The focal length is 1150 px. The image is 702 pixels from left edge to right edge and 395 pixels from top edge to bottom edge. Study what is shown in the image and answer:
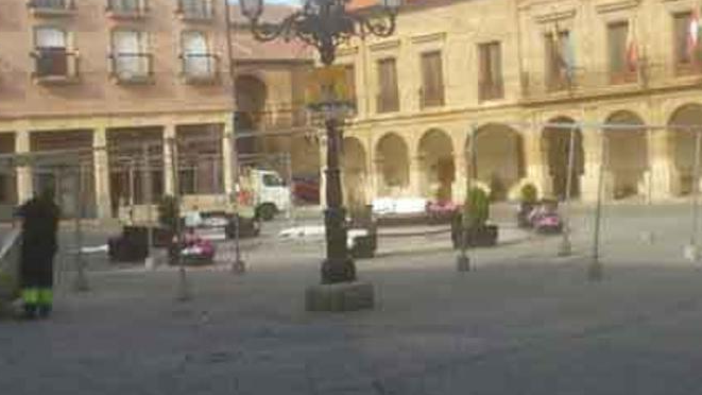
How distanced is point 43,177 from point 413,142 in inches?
855

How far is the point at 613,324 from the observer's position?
1063 cm

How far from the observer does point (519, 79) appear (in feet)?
141

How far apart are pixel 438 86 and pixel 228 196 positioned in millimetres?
16299

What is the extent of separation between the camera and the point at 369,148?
4885 cm

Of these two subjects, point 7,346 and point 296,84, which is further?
point 296,84

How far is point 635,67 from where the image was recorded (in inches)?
1553

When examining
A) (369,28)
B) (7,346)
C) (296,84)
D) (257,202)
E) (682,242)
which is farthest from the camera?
(296,84)

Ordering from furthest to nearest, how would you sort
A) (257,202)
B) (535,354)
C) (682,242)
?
(257,202)
(682,242)
(535,354)

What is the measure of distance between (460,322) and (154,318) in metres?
3.65

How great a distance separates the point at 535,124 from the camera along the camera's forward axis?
15.9 m

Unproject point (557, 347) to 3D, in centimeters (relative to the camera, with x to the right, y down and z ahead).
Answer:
(169, 123, 945)

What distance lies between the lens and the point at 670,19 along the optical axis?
3898 cm

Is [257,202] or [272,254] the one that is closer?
[272,254]

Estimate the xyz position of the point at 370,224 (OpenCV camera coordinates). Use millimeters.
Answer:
(377, 534, 22683)

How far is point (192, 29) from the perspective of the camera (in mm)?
43195

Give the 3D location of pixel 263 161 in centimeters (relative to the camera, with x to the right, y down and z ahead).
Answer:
(-273, -112, 3602)

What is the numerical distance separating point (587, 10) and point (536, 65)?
291cm

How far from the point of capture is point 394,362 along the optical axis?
9.07m

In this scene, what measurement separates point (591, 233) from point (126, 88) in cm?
2189

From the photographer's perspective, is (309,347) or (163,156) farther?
(163,156)

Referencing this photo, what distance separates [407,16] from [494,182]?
764 centimetres

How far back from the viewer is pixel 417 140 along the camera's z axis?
46.7 meters
